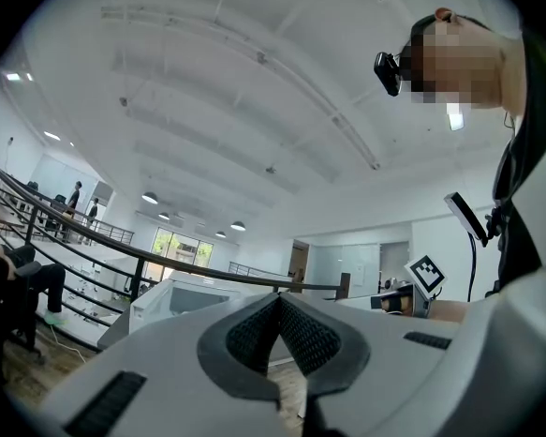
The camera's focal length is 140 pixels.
<question>Find the distance between the microwave at pixel (182, 298) and the camera. (Unit: centimeters)</question>
<answer>Measured from the camera, the microwave at pixel (182, 298) is 59 cm away.</answer>
<question>Find the distance between pixel (321, 288) and the camera. (Unit: centimeters)</question>
<answer>From the viewpoint of this photo, pixel (321, 288) is 218 cm away.</answer>
<question>camera to pixel (338, 143) longer than camera to pixel (273, 162)? Write 1 for yes and 0 for no.</question>
<answer>0</answer>
<question>How far away does pixel (349, 101) sit from the point where this was shot in centimeters?</question>
<answer>In camera coordinates, pixel (349, 101) has a depth of 159 cm.</answer>
<question>Looking at this photo, would you say pixel (169, 169) is nearer to the camera than pixel (353, 192)? Write 1 for yes and 0 for no.</question>
<answer>0</answer>
<question>Give the depth of pixel (305, 218) relative to the camera. (Unit: centimeters)</question>
<answer>Seen from the camera, pixel (305, 218) lies at a depth of 416 cm.</answer>
